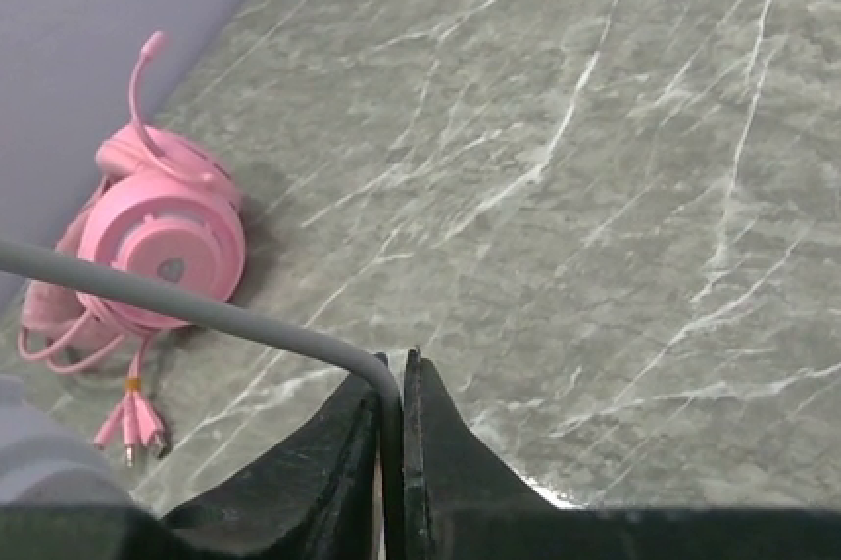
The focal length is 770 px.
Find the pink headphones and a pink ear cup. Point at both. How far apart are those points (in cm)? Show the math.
Pink headphones: pixel (157, 218), depth ≈ 48.1 cm
Pink ear cup: pixel (122, 157), depth ≈ 51.5 cm
Gap across the image ≈ 5.6 cm
Depth gap = 51.5 - 48.1 = 3.4 cm
Total distance = √(gap across the image² + depth gap²) = √(5.6² + 3.4²) = 6.6 cm
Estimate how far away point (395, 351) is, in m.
0.43
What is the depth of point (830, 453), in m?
0.29
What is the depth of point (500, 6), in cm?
56.7
